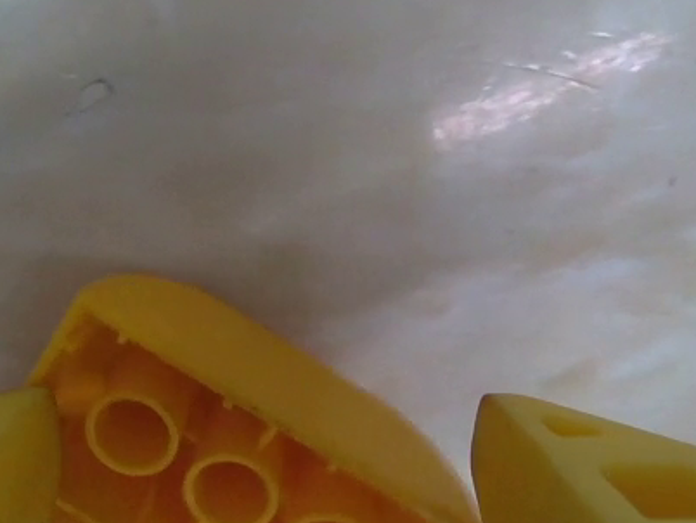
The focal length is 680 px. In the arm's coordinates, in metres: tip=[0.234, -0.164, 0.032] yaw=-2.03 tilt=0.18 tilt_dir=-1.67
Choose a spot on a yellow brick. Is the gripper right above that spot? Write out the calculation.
Yellow brick: at (239, 449)
Spot straight below the gripper: (268, 425)
Offset right in the picture ≈ -0.004 m
Offset up in the picture ≈ -0.001 m
Picture right, in the arm's axes = (cos(yaw), sin(yaw)) = (cos(-2.03), sin(-2.03)) = (-0.443, -0.896)
Picture up, in the arm's axes = (-sin(yaw), cos(yaw)) = (0.896, -0.443)
Move = offset right * picture right + offset up * picture up = -0.004 * (-0.443, -0.896) + (-0.001) * (0.896, -0.443) = (0.001, 0.004) m
Target = tip + move = (0.234, -0.164) + (0.001, 0.004) = (0.235, -0.160) m
Length of the move = sqrt(0.001^2 + 0.004^2) = 0.004 m
Lined up (within 0.02 m)? 0.004 < 0.02, so yes
